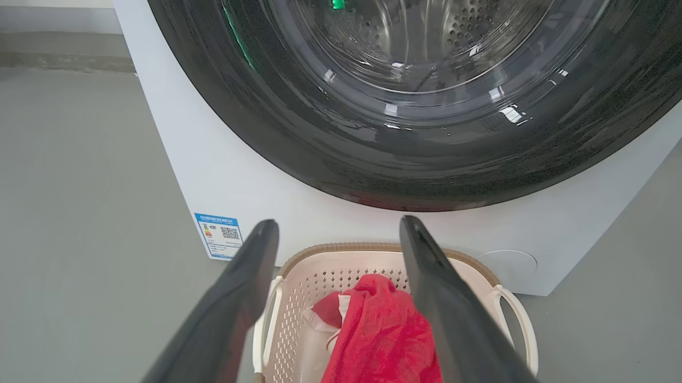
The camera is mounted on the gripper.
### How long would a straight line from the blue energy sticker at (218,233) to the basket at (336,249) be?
~18.3 centimeters.

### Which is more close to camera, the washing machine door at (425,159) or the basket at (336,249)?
The washing machine door.

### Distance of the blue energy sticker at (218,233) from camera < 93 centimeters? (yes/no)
Yes.

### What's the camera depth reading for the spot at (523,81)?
~27.6 centimeters.

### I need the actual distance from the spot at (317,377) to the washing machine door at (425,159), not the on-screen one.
~31.4 centimeters.

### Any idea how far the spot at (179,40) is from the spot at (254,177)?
~17.3 centimeters.

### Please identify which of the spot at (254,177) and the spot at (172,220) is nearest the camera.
The spot at (254,177).

